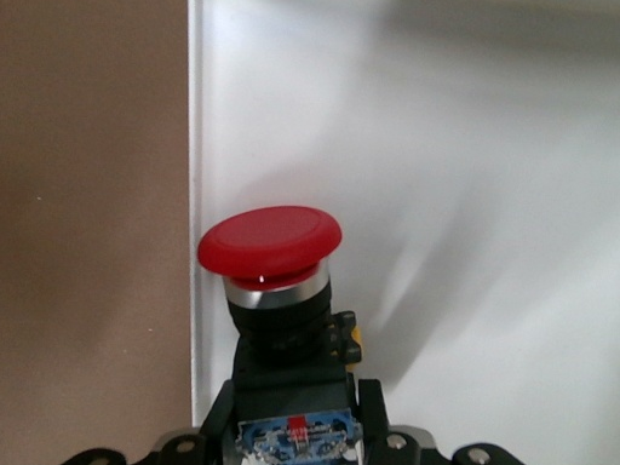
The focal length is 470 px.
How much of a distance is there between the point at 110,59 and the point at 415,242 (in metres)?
0.196

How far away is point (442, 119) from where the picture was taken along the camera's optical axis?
0.212 meters

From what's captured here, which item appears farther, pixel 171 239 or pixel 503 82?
pixel 171 239

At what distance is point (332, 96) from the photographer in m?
0.221

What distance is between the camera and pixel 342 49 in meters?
0.219

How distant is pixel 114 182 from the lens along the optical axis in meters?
0.289

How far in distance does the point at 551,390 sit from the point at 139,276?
0.819 feet

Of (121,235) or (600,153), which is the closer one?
(600,153)

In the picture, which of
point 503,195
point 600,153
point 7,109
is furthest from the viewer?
point 7,109

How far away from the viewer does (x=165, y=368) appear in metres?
0.333

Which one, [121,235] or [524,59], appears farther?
[121,235]

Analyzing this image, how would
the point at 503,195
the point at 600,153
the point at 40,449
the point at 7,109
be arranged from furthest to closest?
the point at 40,449
the point at 7,109
the point at 503,195
the point at 600,153

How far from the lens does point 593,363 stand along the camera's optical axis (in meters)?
0.208

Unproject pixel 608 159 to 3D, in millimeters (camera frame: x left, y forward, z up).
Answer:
(-129, 194, 32)

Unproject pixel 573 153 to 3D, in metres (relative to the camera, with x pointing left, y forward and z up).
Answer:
(-0.115, 0.199, 0.035)

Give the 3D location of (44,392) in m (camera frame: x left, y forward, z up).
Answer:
(0.187, 0.337, -0.113)

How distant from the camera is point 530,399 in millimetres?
228

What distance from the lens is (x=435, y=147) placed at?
215 mm

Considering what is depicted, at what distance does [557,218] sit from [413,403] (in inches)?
4.64

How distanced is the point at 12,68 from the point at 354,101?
7.64 inches

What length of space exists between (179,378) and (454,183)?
23.6 centimetres

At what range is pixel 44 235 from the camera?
0.979 feet

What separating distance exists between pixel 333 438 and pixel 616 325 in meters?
0.145
